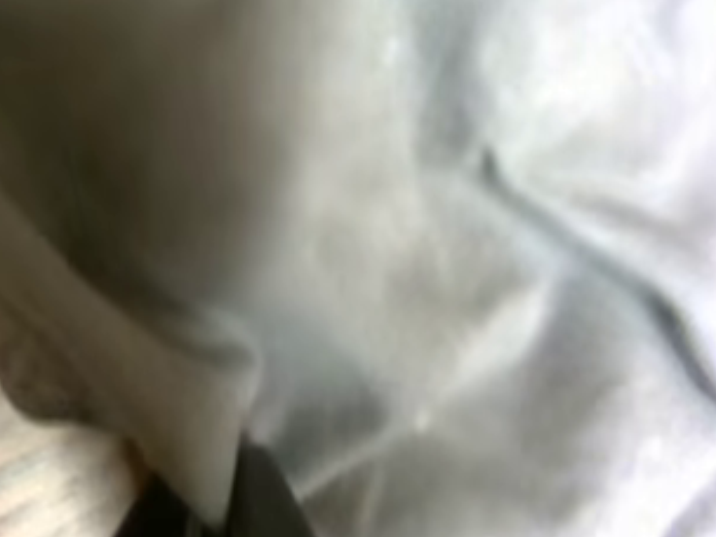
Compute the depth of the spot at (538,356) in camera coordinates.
19.5 centimetres
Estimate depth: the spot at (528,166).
17.7 centimetres
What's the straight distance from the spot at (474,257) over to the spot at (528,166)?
2.3 centimetres
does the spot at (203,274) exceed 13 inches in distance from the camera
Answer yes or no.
no
